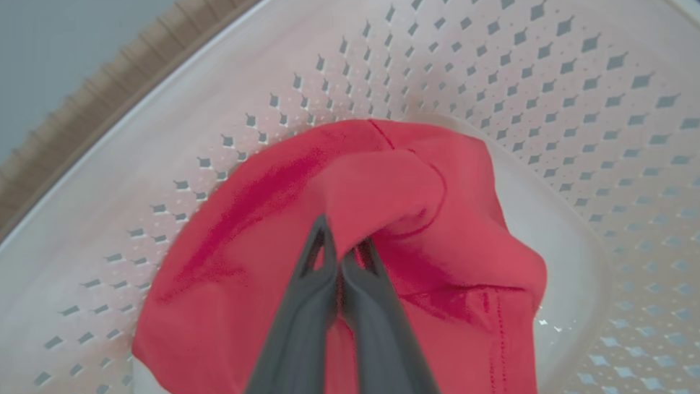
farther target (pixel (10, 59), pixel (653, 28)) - pixel (10, 59)
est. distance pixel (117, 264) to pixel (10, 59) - 8.9 inches
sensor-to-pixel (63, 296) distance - 5.9 inches
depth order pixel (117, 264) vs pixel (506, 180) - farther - pixel (506, 180)
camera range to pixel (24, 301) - 5.3 inches
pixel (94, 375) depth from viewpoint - 6.8 inches
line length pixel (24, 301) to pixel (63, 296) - 0.6 inches
